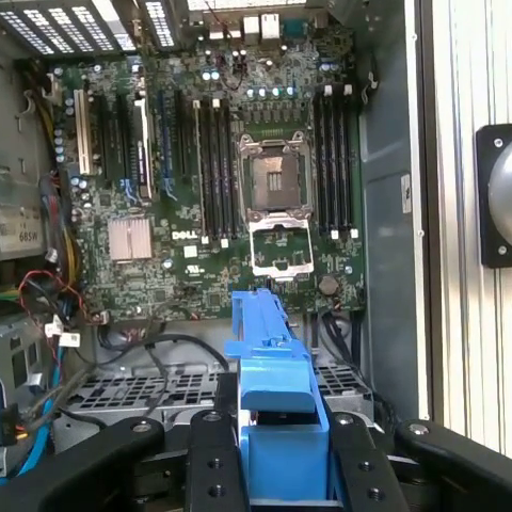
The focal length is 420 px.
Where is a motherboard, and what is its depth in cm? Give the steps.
Pixel: (207, 159)
Opposite edges: (69, 184), (358, 167)
Apparent size = √((358 - 69)² + (184 - 167)²) = 289 px
Physical size ≈ 31.0 cm
Depth = focal length · physical size / apparent size = 420 · 31.0 / 289 = 45.1 cm
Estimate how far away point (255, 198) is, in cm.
45.3
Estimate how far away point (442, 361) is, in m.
0.313
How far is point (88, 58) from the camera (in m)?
0.445
